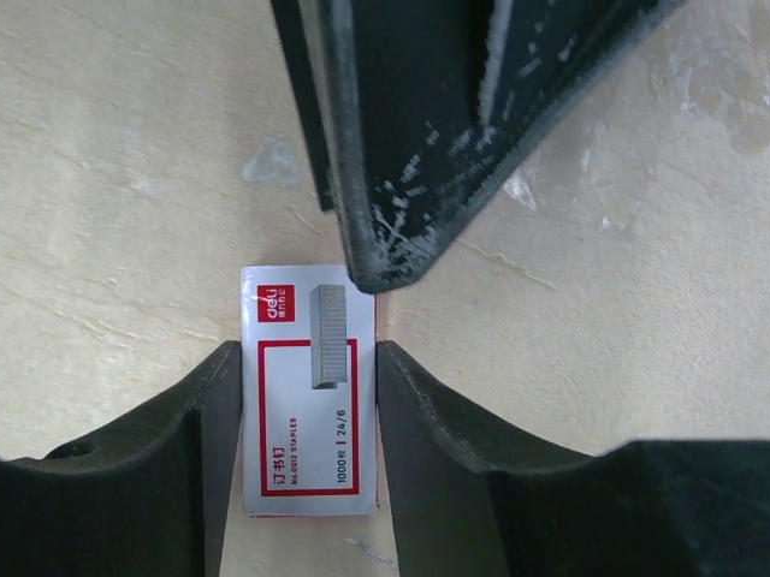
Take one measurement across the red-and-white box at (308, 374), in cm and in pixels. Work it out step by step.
True size ≈ 6.7 cm
Edges: (308, 266), (309, 514)
Size in the image = √((309 − 308)² + (514 − 266)²) = 248 px
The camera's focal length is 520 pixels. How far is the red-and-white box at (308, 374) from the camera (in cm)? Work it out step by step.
Depth = focal length × true size / size in the image = 520 × 6.7 / 248 = 14.0 cm
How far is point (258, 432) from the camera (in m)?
0.139
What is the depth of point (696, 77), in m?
0.164
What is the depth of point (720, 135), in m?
0.164
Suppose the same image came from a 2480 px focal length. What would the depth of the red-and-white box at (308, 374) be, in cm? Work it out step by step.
Depth = focal length × true size / size in the image = 2480 × 6.7 / 248 = 67.0 cm
